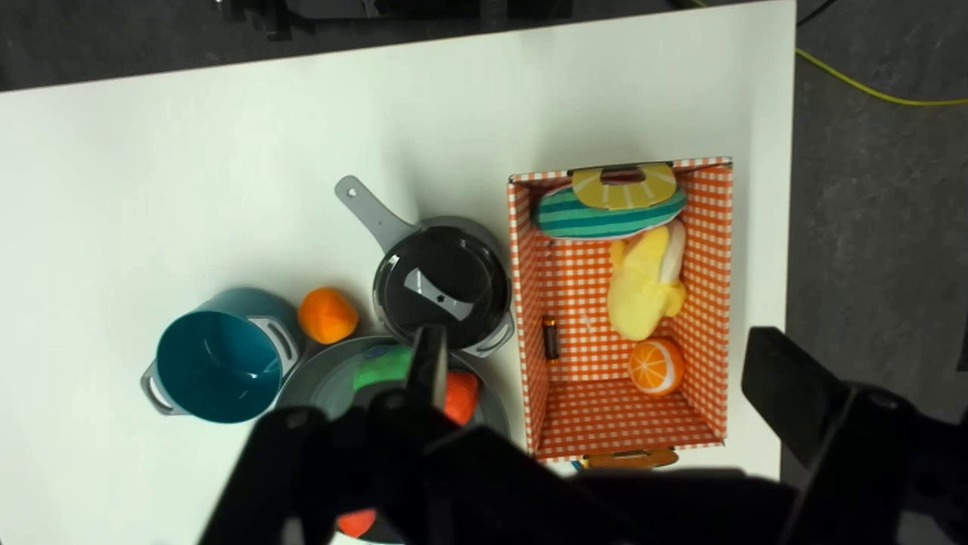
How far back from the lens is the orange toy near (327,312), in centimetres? 53.4 cm
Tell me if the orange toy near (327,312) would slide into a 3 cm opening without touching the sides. no
